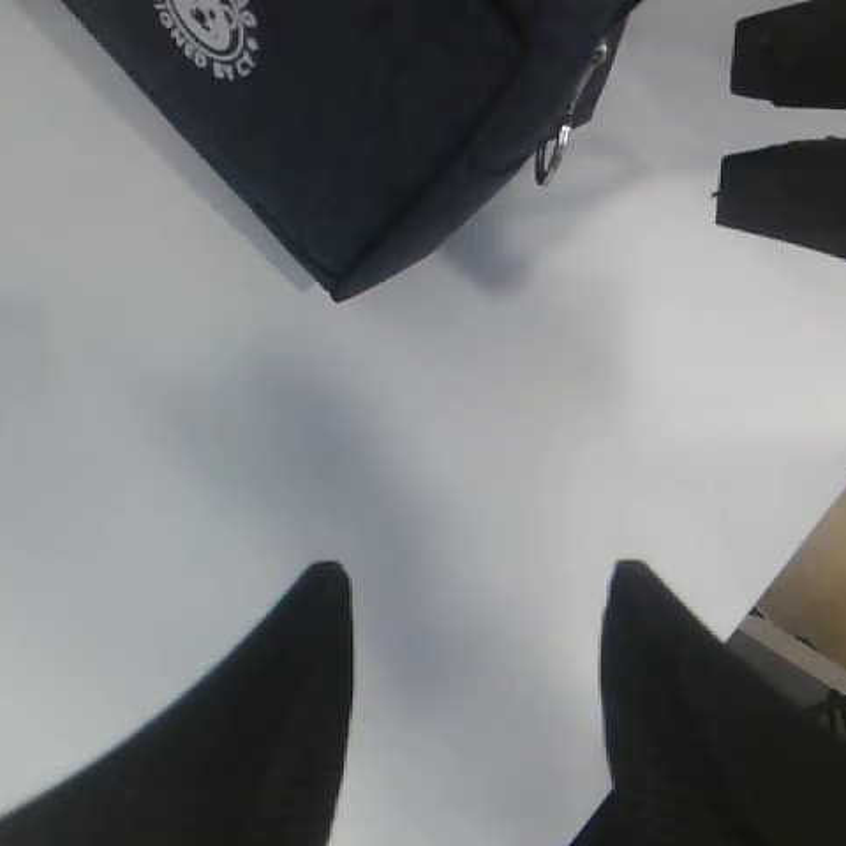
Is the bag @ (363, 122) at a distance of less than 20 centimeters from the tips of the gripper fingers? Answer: yes
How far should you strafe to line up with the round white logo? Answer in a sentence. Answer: The side offset from the fingertips to the round white logo works out to 6.3 centimeters left.
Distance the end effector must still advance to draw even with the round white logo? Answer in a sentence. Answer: The axial distance from the jaws to the round white logo is 12.4 centimeters.
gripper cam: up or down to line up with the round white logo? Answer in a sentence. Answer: For pointing at the round white logo, the required shift in the wrist image is up.
